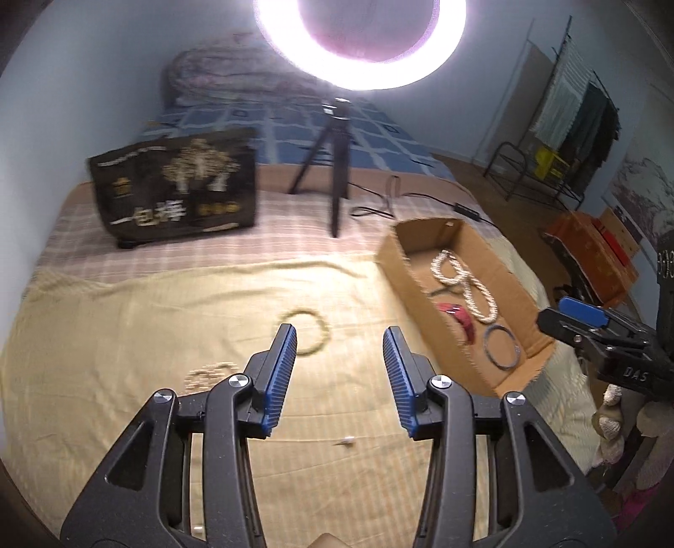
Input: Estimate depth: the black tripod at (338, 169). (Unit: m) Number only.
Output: 0.358
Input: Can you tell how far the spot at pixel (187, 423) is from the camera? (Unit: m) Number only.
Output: 0.061
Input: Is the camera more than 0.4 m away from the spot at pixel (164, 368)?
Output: No.
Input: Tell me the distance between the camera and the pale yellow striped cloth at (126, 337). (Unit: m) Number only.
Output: 0.210
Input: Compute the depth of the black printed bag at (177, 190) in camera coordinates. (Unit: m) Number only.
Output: 0.278
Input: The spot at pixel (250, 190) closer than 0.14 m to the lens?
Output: No.
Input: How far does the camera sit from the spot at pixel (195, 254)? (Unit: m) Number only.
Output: 0.312
